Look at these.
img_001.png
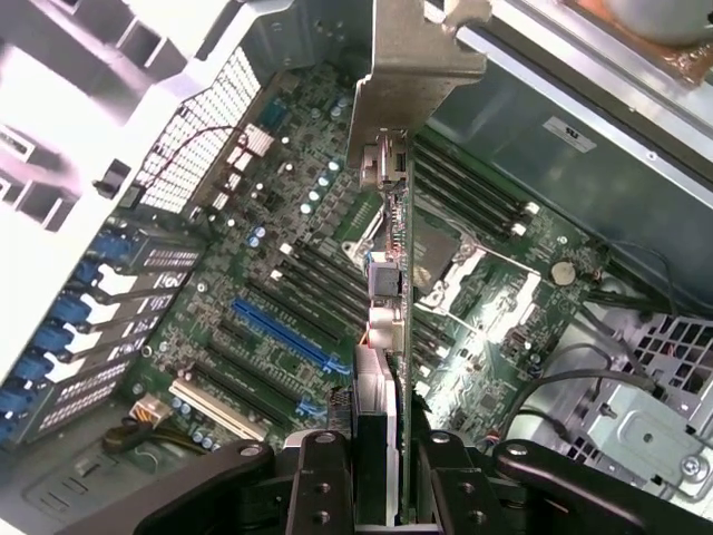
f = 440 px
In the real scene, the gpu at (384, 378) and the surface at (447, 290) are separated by 0.237 meters, point to point.
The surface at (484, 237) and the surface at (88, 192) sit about 0.279 meters from each other.
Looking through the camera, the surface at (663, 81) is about 0.387 meters away.
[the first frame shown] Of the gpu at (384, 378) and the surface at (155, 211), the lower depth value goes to the gpu at (384, 378).
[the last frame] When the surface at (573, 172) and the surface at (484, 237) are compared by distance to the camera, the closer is the surface at (573, 172).
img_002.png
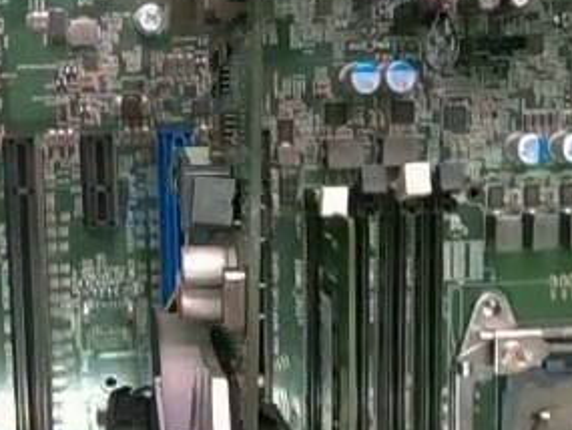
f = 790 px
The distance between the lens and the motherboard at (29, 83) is 0.203 meters.
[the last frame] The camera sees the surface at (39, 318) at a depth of 0.209 meters.
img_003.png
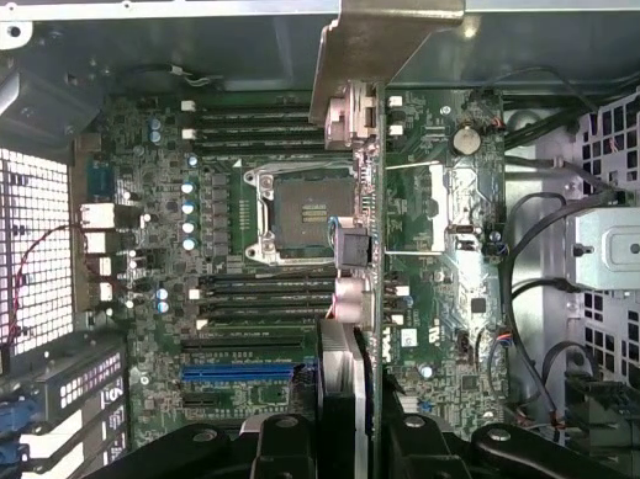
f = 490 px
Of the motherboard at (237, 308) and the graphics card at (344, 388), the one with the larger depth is the motherboard.
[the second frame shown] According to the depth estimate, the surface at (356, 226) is 0.221 meters from the camera.
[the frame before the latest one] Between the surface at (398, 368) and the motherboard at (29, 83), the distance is 0.129 meters.
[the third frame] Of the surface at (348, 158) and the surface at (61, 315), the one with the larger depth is the surface at (348, 158).
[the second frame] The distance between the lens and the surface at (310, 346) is 0.226 meters.
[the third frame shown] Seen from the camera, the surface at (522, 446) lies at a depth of 0.096 meters.
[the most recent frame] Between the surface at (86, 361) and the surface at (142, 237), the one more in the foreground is the surface at (86, 361).
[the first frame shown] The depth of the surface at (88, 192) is 0.210 meters.
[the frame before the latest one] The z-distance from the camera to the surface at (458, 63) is 0.224 meters.
